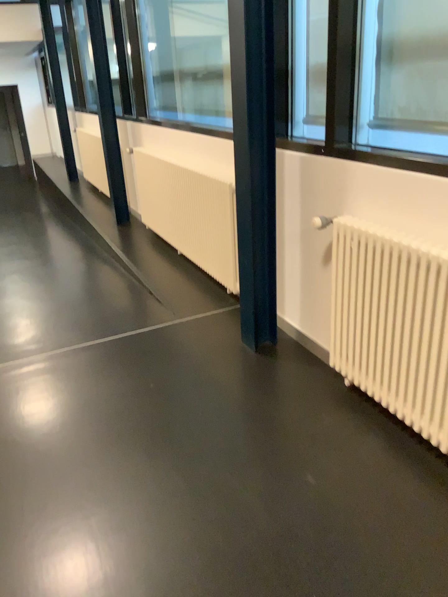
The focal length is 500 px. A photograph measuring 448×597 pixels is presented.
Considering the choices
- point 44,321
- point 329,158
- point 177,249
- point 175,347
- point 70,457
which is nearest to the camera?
point 70,457

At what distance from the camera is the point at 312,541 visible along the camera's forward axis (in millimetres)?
1655

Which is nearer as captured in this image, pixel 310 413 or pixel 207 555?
pixel 207 555

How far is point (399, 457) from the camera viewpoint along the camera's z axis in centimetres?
199

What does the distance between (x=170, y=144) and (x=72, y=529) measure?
3.20 metres

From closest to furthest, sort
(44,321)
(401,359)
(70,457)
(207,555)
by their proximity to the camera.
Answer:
(207,555)
(401,359)
(70,457)
(44,321)

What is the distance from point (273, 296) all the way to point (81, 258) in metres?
2.78

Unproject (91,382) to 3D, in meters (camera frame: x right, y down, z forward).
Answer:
(-0.70, 0.48, 2.65)

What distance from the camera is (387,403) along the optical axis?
2.09 metres

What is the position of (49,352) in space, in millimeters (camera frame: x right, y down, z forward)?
(-1056, 366, 3021)

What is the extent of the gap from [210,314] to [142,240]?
6.11 feet

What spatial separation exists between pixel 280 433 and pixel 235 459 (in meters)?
0.25

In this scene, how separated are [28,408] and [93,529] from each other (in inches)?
36.0

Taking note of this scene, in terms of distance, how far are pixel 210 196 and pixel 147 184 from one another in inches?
59.5

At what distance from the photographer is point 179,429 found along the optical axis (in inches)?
88.3

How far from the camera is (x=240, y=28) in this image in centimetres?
222

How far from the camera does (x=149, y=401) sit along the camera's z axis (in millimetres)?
2461

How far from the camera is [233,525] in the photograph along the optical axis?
68.3 inches

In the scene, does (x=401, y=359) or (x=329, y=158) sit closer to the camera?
(x=401, y=359)

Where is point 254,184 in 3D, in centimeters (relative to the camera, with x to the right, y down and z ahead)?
(16, -55, 252)

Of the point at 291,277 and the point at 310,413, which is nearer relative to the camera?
the point at 310,413

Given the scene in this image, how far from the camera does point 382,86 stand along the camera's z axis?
219cm

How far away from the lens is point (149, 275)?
4090 millimetres
